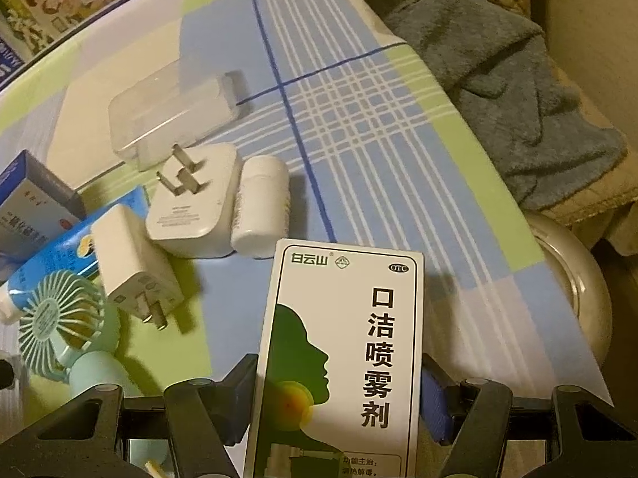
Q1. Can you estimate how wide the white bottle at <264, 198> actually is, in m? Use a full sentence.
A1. The white bottle at <264, 198> measures 0.027 meters across.

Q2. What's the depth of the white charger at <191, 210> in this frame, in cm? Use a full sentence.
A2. The white charger at <191, 210> is at a depth of 20.8 centimeters.

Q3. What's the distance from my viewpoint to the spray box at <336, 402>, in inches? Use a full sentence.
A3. Looking through the camera, the spray box at <336, 402> is about 4.6 inches away.

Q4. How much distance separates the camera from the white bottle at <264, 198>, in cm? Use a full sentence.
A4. The distance from the camera to the white bottle at <264, 198> is 20.3 centimeters.

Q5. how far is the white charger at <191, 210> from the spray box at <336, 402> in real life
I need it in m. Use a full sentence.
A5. As the crow flies, the spray box at <336, 402> to the white charger at <191, 210> is 0.136 meters.

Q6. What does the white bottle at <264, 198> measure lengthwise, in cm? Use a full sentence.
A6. A ruler laid along the white bottle at <264, 198> would read about 5.3 centimeters.

